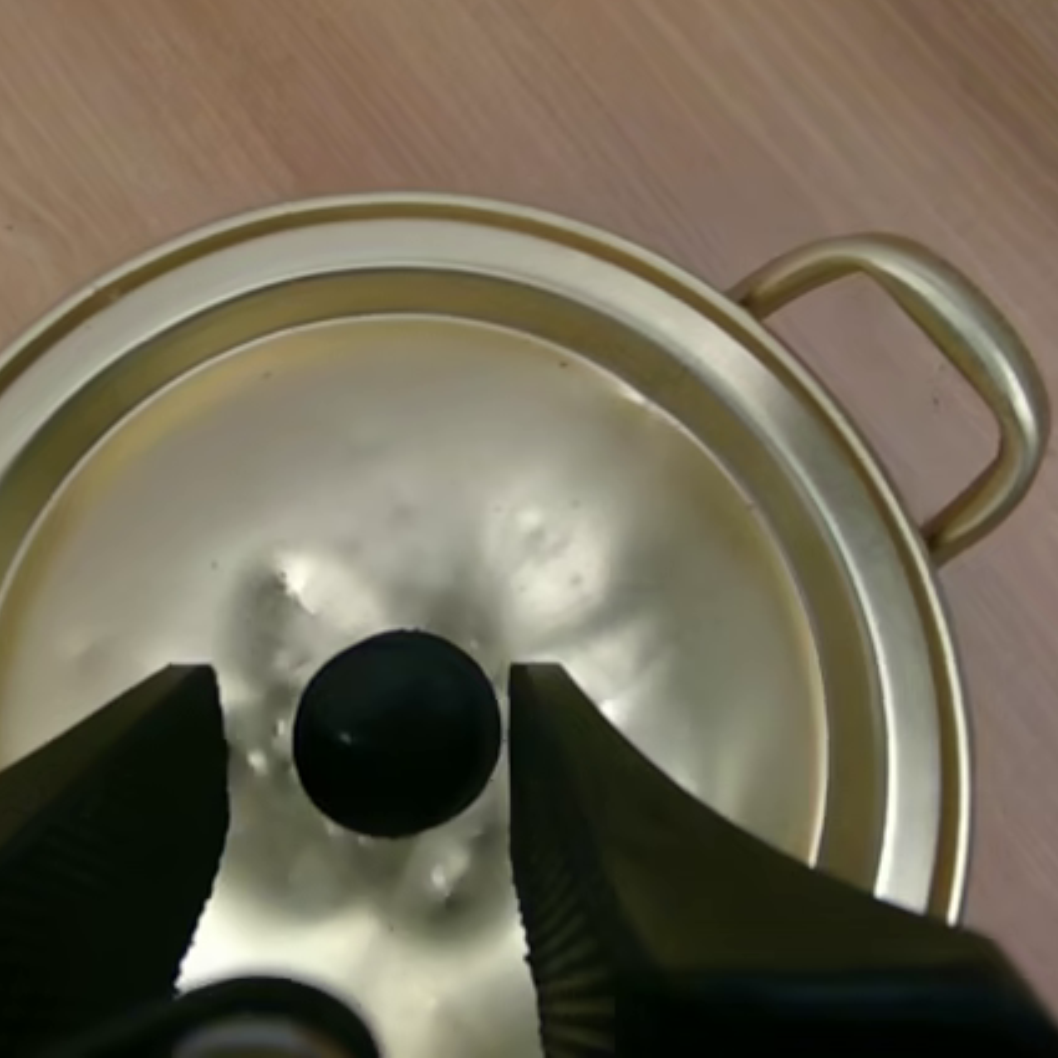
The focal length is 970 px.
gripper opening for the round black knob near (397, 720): 0.025 meters.
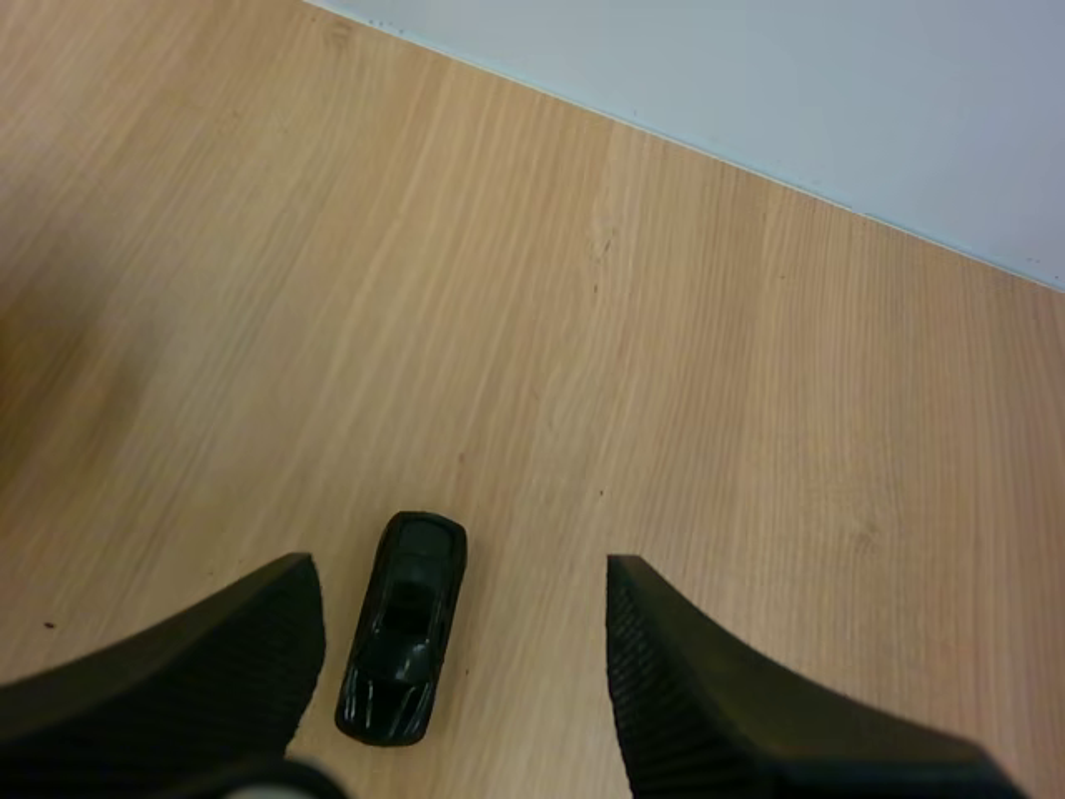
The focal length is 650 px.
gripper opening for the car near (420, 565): 0.027 meters.
